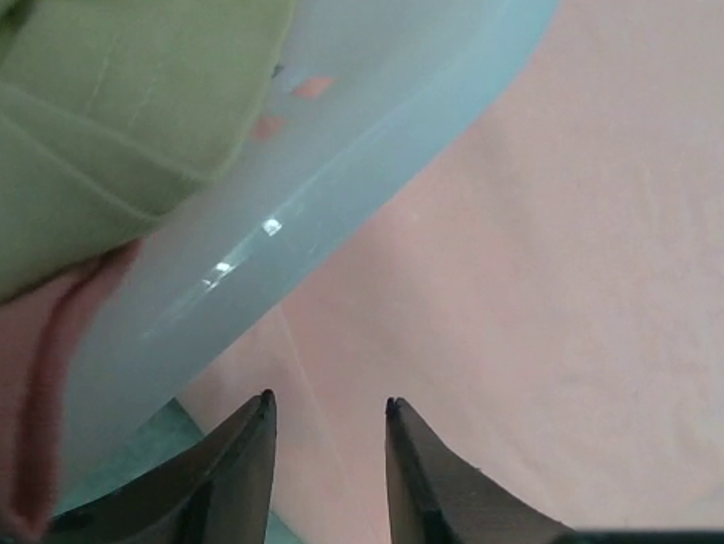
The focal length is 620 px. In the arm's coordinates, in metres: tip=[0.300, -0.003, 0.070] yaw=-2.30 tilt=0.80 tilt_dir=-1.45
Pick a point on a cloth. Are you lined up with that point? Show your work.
Cloth: at (610, 293)
Spot straight below the gripper: (229, 341)
Gap right in the image ≈ 0.193 m
Gap up in the image ≈ -0.009 m (as if seen from straight overhead; perspective puts the point's pixel above the landing spot)
Image right, in the arm's axes = (cos(yaw), sin(yaw)) = (cos(-2.30), sin(-2.30)) = (-0.666, -0.746)
Image up, in the arm's axes = (-sin(yaw), cos(yaw)) = (0.746, -0.666)
Move = gap right · image right + gap up · image up = 0.193 · (-0.666, -0.746) + (-0.009) · (0.746, -0.666) = (-0.135, -0.138) m
New position = tip + move = (0.300, -0.003) + (-0.135, -0.138) = (0.165, -0.141) m
Distance to move = √((-0.135)² + (-0.138)²) = 0.193 m
Lined up (within 0.02 m)? 0.193 ≥ 0.02, so no
